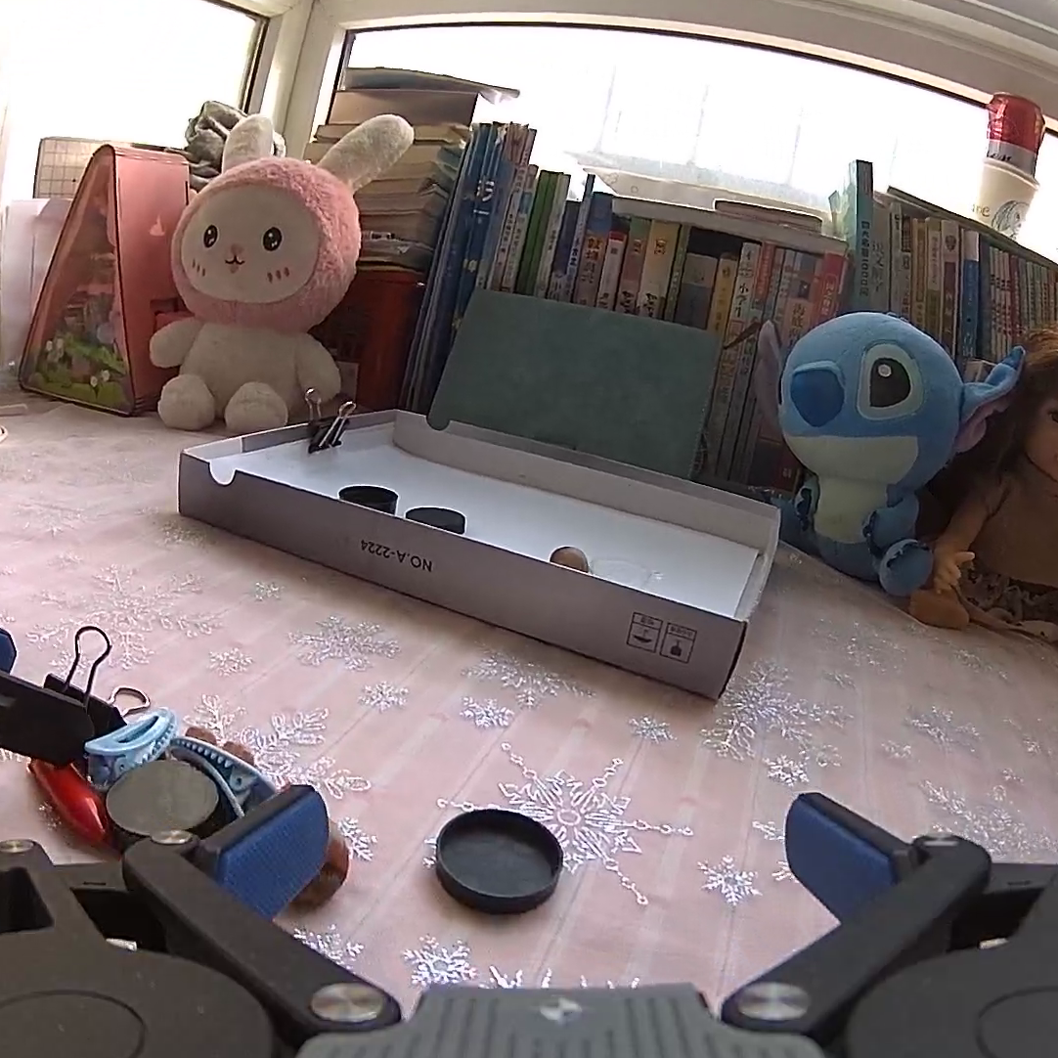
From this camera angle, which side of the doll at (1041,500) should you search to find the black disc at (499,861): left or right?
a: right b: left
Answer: b
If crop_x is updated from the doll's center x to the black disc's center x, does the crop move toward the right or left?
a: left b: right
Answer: a
